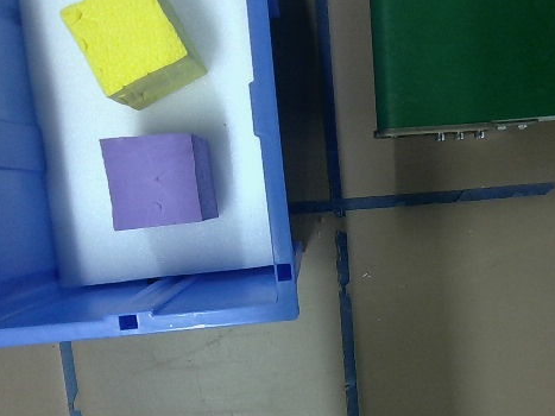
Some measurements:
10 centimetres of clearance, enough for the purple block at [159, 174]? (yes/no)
yes
